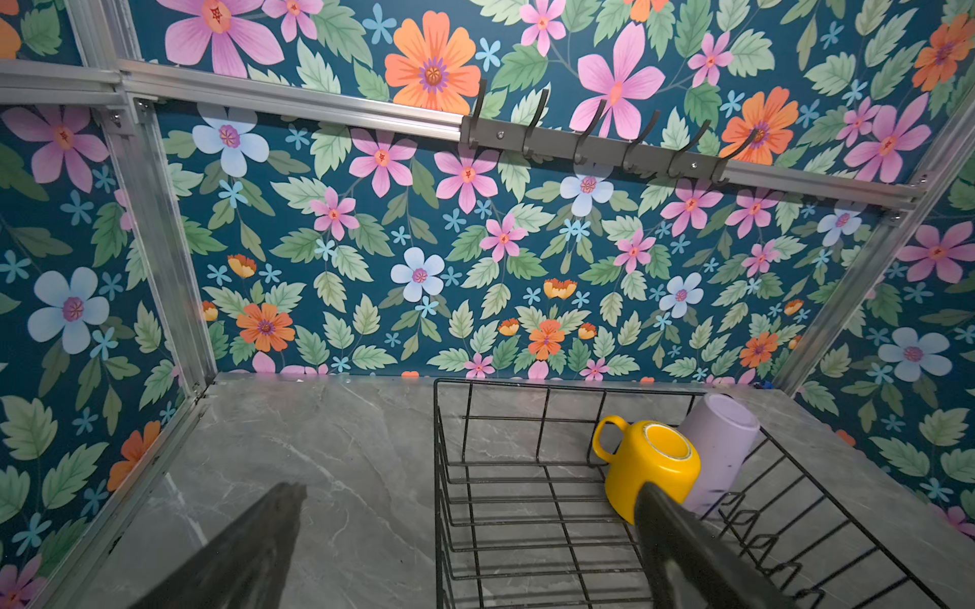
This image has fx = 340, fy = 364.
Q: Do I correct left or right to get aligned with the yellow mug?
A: I'd say right.
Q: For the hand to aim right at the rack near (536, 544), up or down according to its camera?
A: Shift down.
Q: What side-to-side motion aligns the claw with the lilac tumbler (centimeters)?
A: It comes to 30 cm to the right.
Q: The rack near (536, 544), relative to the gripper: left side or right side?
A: Right!
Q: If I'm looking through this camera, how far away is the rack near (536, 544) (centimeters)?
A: Looks like 40 cm.
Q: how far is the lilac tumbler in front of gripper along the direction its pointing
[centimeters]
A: Around 23 cm to go.
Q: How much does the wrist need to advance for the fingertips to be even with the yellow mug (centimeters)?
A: It's 21 cm.
